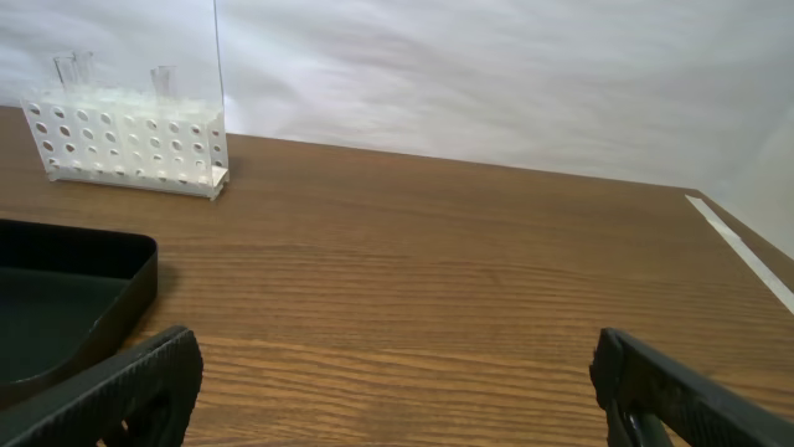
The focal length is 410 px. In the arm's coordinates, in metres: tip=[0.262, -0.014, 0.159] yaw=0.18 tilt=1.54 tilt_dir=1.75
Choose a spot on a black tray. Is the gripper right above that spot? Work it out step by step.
Black tray: pixel (78, 272)
Spot straight below the gripper: below the picture
Error right in the picture ≈ -0.241 m
Error up in the picture ≈ 0.187 m
Picture right, in the arm's axes = (cos(yaw), sin(yaw)) = (cos(0.18), sin(0.18)) = (0.984, 0.179)
Picture up, in the arm's axes = (-sin(yaw), cos(yaw)) = (-0.179, 0.984)
Move = error right × picture right + error up × picture up = -0.241 × (0.984, 0.179) + 0.187 × (-0.179, 0.984) = (-0.271, 0.141) m
Goal = tip + move = (0.262, -0.014) + (-0.271, 0.141) = (-0.009, 0.127) m
Distance to move = √((-0.271)² + 0.141²) = 0.305 m
Lined up (within 0.02 m)? 0.305 ≥ 0.02, so no
